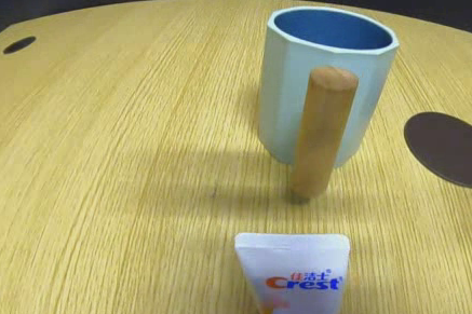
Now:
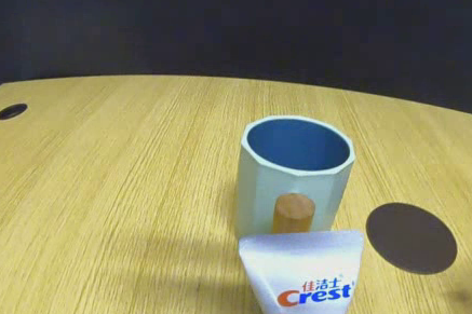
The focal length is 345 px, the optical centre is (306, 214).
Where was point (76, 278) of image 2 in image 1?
[76, 191]
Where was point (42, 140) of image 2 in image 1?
[49, 64]
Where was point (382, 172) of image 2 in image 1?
[418, 82]
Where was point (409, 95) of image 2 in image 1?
[442, 18]
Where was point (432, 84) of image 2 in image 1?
[466, 8]
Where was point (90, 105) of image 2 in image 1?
[100, 28]
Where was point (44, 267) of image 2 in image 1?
[43, 183]
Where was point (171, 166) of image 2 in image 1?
[187, 74]
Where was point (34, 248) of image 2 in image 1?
[33, 165]
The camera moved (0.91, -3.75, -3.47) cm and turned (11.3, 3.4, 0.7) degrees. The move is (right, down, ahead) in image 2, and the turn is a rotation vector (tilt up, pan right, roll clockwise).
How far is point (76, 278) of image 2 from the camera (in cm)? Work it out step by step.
Same point in image 1: (76, 191)
Lens distortion: too large to triangulate
Depth ≈ 24.2 cm
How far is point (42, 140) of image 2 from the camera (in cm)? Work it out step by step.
Same point in image 1: (49, 64)
Lens distortion: too large to triangulate
Depth ≈ 36.5 cm
